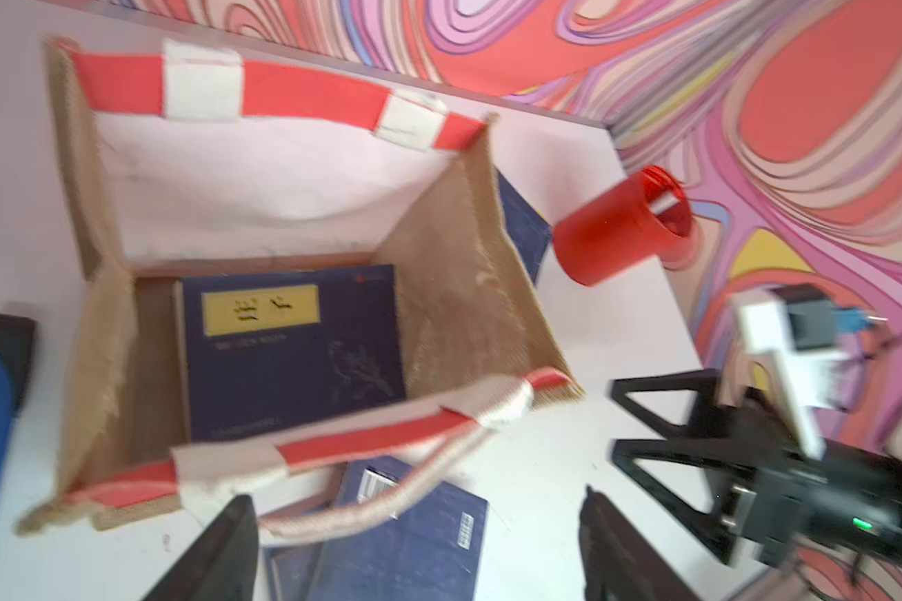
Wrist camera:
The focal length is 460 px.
Closer to the jaws, the canvas bag at (225, 171) or is it the book at (289, 340)? the canvas bag
